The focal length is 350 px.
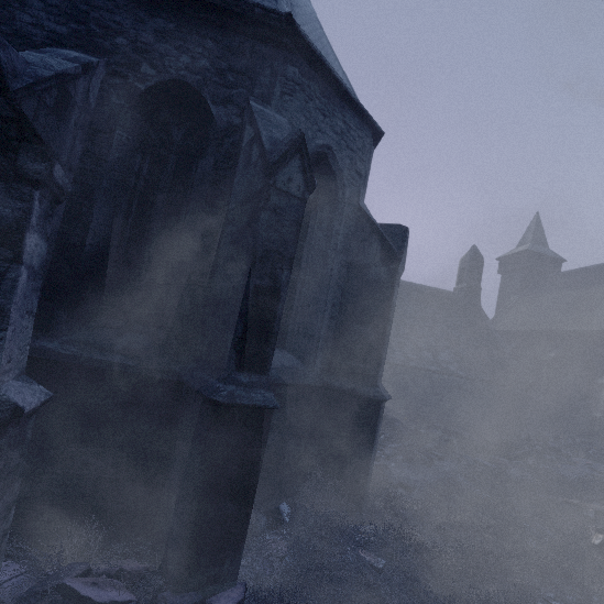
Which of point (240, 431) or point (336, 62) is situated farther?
point (336, 62)

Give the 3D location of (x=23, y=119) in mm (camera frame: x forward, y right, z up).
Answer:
(2689, -2006, 1316)

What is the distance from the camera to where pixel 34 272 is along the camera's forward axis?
9.99 feet

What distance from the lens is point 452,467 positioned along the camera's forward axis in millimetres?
10904

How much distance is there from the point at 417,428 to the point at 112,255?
1299cm

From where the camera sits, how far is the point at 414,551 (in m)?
5.26

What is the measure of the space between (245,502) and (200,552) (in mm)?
587

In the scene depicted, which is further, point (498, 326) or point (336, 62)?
point (498, 326)

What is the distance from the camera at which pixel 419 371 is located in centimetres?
1993

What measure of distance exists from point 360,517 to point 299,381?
8.18 feet

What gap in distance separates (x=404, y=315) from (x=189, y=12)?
812 inches

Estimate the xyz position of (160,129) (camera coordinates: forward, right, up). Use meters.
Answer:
(5.44, -2.10, 2.57)

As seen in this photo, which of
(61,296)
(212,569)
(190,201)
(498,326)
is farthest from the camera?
(498,326)

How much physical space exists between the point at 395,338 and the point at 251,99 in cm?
1805

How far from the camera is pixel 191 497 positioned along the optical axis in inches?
135

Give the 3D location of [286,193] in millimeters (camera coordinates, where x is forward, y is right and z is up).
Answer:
(4017, -164, 1220)

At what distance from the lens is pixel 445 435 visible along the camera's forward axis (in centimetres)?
1324

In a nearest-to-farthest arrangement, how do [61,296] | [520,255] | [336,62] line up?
[61,296]
[336,62]
[520,255]

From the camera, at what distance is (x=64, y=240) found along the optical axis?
485 centimetres

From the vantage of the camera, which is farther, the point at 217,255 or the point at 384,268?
the point at 384,268

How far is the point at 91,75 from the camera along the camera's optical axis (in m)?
4.86

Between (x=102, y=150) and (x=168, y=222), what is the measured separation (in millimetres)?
1231

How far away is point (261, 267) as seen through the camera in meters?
3.87
